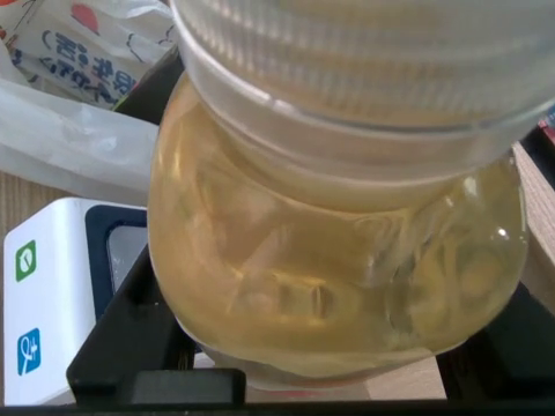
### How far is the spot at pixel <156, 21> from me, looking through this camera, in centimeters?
37.0 cm from the camera.

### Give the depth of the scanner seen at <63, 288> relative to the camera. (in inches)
About 6.9 in.

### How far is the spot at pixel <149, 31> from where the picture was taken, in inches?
14.7 in or so.

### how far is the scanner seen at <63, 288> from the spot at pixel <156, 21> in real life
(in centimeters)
approx 29.8 cm

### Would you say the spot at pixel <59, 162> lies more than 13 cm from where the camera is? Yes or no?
Yes.

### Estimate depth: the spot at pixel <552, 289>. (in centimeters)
That's 26.4 cm.

